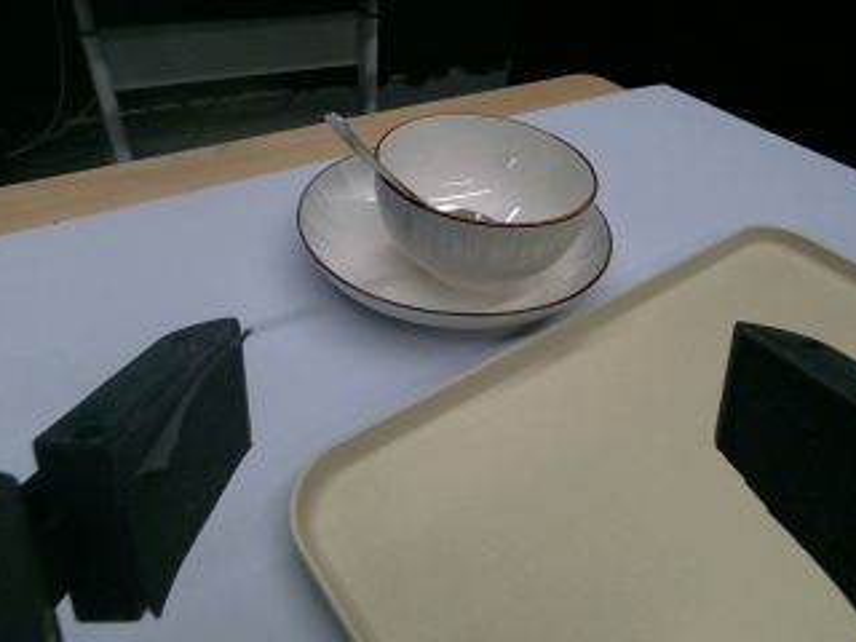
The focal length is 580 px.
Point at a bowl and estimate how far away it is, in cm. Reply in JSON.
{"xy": [480, 164], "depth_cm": 34.3}
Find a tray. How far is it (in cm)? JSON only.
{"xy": [536, 512], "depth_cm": 23.5}
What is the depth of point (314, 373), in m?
0.28
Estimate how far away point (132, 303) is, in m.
0.30
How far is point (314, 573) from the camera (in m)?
0.20
